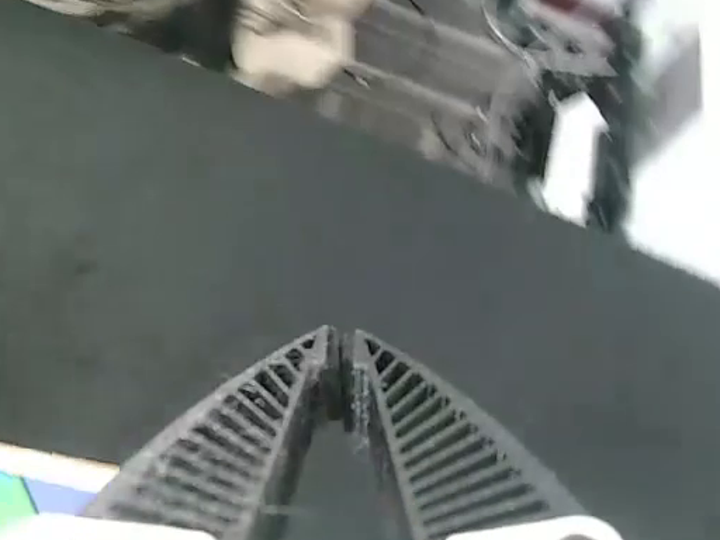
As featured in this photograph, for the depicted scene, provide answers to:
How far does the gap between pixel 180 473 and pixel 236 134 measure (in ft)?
1.194

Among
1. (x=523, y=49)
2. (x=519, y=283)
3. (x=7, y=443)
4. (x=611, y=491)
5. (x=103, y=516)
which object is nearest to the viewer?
(x=103, y=516)

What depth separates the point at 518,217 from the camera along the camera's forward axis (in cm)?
44.6

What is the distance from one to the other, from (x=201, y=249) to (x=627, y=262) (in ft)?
0.955

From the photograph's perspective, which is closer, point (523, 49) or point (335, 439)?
point (335, 439)

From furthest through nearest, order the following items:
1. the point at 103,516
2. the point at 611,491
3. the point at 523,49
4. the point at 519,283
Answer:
the point at 523,49 → the point at 519,283 → the point at 611,491 → the point at 103,516

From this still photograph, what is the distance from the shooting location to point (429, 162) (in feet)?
1.480

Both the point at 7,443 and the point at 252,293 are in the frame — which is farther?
the point at 252,293

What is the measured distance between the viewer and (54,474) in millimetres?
327

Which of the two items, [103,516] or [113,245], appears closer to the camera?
[103,516]

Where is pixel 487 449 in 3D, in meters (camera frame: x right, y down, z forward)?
(0.019, 0.027, 0.096)

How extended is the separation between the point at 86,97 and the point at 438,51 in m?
1.204

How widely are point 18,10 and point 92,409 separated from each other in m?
0.284

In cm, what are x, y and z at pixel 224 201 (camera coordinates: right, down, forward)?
(-8.6, -4.4, 40.8)

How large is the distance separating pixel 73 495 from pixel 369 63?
4.161 feet

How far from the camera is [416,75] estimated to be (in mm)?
1451

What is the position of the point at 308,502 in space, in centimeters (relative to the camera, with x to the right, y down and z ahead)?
(-2.7, 12.2, 34.4)

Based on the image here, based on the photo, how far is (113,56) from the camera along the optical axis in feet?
1.435

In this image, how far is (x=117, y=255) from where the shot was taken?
38.0 centimetres

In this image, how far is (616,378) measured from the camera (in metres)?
0.408

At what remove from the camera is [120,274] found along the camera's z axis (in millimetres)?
376

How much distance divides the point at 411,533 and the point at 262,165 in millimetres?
362

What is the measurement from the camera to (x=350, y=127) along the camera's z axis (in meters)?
0.450
